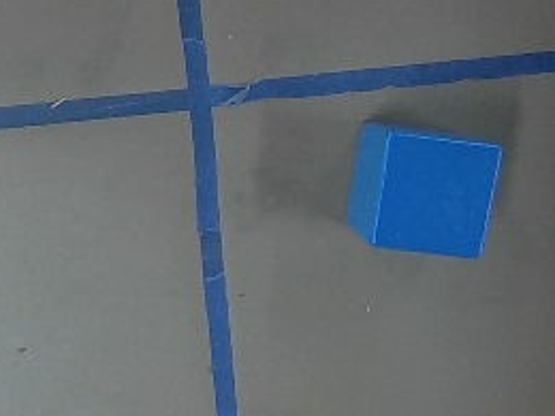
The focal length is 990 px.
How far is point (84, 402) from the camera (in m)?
0.474
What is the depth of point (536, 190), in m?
0.466
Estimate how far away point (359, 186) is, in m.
0.445
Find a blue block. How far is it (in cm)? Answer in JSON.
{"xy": [421, 184], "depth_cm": 41.2}
